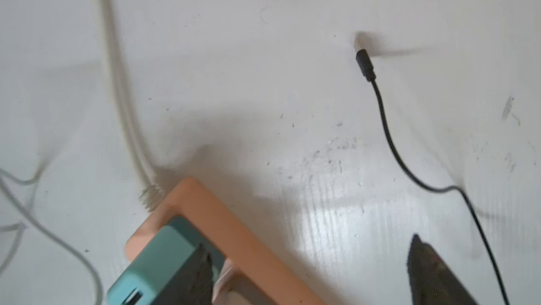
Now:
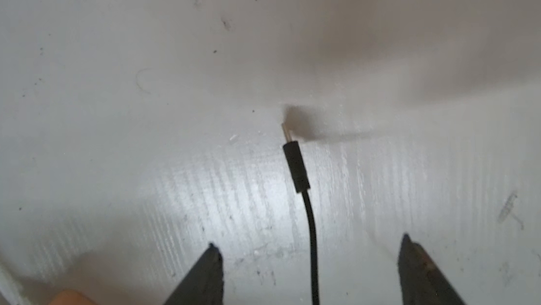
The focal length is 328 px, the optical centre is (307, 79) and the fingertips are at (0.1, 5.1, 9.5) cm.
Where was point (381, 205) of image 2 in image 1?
[421, 105]
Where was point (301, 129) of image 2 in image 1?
[367, 47]
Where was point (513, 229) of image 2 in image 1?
[513, 125]
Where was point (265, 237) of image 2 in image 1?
[336, 132]
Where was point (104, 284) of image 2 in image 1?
[216, 171]
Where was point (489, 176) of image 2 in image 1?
[495, 85]
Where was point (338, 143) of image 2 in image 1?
[392, 58]
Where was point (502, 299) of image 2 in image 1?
[507, 183]
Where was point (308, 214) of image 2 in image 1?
[377, 94]
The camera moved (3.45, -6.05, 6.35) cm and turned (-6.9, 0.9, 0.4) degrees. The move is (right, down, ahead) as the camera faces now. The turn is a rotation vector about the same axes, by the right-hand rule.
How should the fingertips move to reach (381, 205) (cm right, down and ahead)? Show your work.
Same point in image 1: (421, 105)
Lens distortion: small
Corrected for the turn = (421, 105) rotated by (6.9, -0.9, -0.4) degrees = (415, 65)
Shift in y = 65 − 205 = -140 px
Pixels from centre = 65 − 79 = -14 px
Depth = (focal length × move down − pixels from centre × move ahead) ÷ shift = (328 × (-6.05) − (-14) × 6.35) ÷ (-140) = (-1984.4 − (-88.9)) ÷ (-140) = -1895.5 ÷ (-140) = 13.5 cm
Right of the camera ≈ 3.0 cm
Down from the camera ≈ 4.8 cm
Offset = (right, down, depth) − fingertips = (3.0, 4.8, 13.5) − (0.1, 5.1, 9.5) = (2.9, -0.3, 4.0) cm
Between the fingers? no
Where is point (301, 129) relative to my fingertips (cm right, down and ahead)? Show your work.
Same point in image 1: (367, 47)
Lens distortion: small
Corrected for the turn = (367, 47) rotated by (6.9, -0.9, -0.4) degrees = (362, 6)
Shift in y = 6 − 129 = -123 px
Pixels from centre = 6 − 79 = -73 px
Depth = (focal length × move down − pixels from centre × move ahead) ÷ shift = (328 × (-6.05) − (-73) × 6.35) ÷ (-123) = (-1984.4 − (-463.55)) ÷ (-123) = -1520.85 ÷ (-123) = 12.4 cm
Right of the camera = (x − centre x) × depth ÷ focal length = (301 − 307) × 12.4 ÷ 328 = -0.2 cm
Down from the camera = (y − centre y) × depth ÷ focal length = (129 − 79) × 12.4 ÷ 328 = 1.9 cm
Offset = (right, down, depth) − fingertips = (-0.2, 1.9, 12.4) − (0.1, 5.1, 9.5) = (-0.3, -3.2, 2.9) cm
Between the fingers? no
